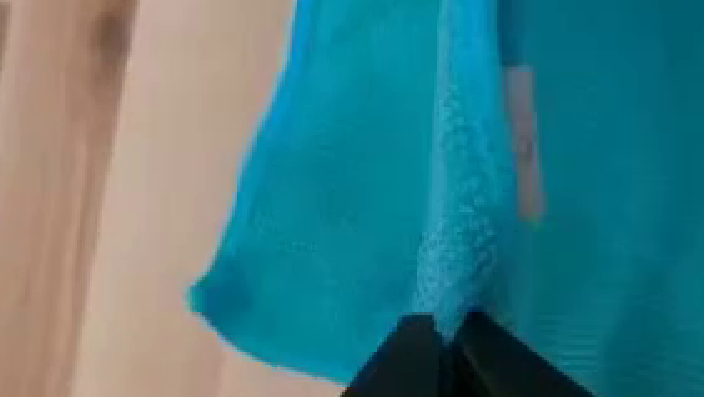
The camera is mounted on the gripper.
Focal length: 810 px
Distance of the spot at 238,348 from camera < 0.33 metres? yes
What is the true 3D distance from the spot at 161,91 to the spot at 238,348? 0.065 metres
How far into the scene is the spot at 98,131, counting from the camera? 0.206 metres
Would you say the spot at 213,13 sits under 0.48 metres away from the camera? yes
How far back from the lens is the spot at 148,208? 0.200 metres
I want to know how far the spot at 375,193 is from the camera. 0.163 metres
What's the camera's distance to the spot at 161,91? 0.198 metres
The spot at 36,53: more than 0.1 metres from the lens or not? yes
